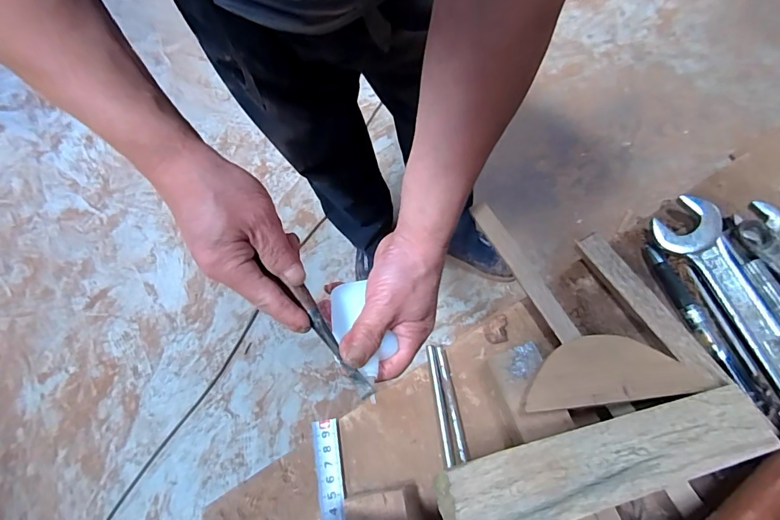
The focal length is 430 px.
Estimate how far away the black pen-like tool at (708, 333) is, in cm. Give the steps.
Edge pixels: (646, 244), (758, 404)
Physical span across the view ~ 14.8 cm
Apparent span = sqrt((758 - 646)**2 + (404 - 244)**2) = 195 px
Distance from the camera = focal length * physical span / apparent span = 430 * 14.8 / 195 = 32.6 cm
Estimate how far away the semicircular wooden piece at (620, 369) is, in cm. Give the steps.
Edge pixels: (524, 402), (717, 382)
Physical span across the view ~ 13.3 cm
Apparent span = sqrt((717 - 524)**2 + (402 - 382)**2) = 194 px
Distance from the camera = focal length * physical span / apparent span = 430 * 13.3 / 194 = 29.5 cm
